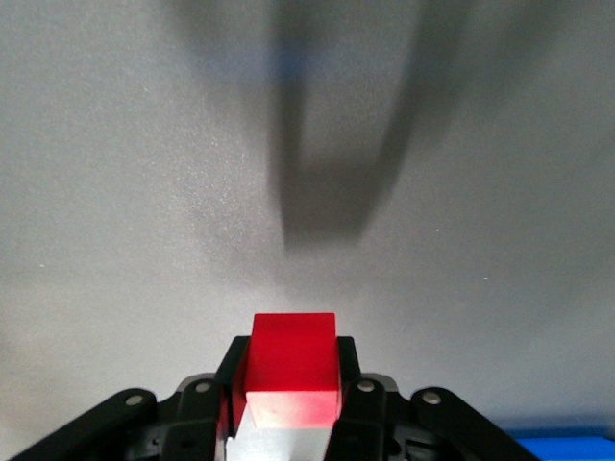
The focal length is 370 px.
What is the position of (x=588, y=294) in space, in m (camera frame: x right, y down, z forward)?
(0.179, 0.040, 0.237)

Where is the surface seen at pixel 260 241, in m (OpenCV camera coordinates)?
(-0.025, 0.005, 0.188)

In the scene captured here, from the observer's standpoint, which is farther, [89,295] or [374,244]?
[89,295]

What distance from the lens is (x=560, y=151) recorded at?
0.156 meters

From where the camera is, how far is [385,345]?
27.5 cm

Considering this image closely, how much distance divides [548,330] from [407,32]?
24.9 centimetres

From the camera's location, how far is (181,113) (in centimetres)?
13.7

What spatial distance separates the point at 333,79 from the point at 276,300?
0.456 feet

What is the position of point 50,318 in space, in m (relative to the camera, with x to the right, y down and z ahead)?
(-0.164, 0.055, 0.232)

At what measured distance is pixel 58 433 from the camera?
95mm

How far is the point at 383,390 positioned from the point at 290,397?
37mm

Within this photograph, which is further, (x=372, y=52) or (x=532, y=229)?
(x=532, y=229)

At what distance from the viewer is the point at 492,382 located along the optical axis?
0.337m

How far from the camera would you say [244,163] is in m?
0.154

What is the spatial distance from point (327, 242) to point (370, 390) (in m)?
0.089

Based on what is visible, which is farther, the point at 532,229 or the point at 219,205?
the point at 532,229

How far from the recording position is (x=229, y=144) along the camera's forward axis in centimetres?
14.7

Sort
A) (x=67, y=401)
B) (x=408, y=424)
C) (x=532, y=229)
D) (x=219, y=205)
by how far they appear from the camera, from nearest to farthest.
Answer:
1. (x=408, y=424)
2. (x=219, y=205)
3. (x=532, y=229)
4. (x=67, y=401)

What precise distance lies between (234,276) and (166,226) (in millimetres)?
49

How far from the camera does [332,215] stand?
0.178 metres

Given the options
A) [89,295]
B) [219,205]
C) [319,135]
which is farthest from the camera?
[89,295]

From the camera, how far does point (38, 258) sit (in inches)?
7.53

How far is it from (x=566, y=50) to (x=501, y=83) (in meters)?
0.022
